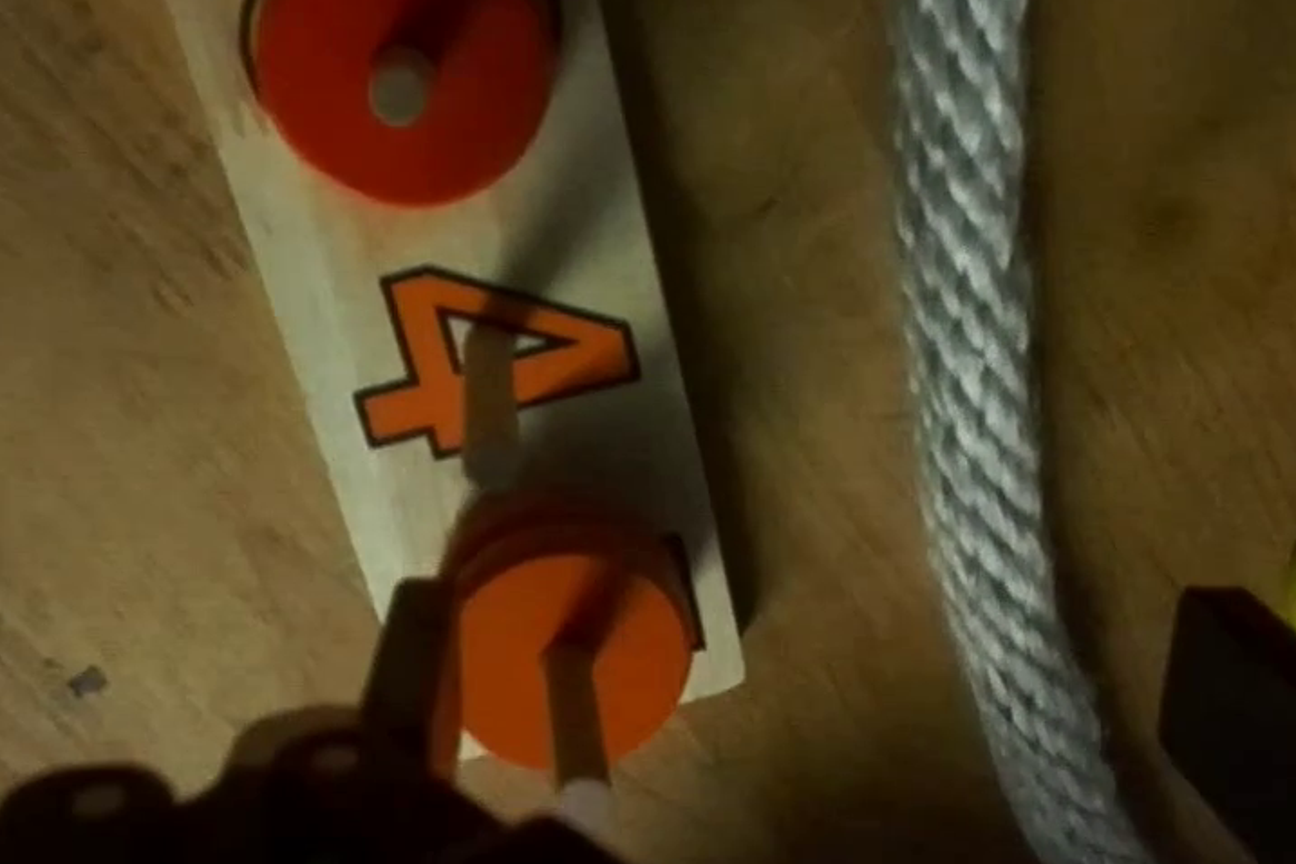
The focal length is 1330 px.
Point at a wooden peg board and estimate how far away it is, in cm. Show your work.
Pixel: (543, 244)
Opposite edges: (263, 278), (638, 190)
Size in pixels = sqrt((638 - 263)**2 + (278 - 190)**2) = 385 px
True size ~ 5.2 cm
Depth = focal length * true size / size in pixels = 1330 * 5.2 / 385 = 18.0 cm
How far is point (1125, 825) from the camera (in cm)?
22.9
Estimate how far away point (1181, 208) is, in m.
0.200
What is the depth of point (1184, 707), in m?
0.157
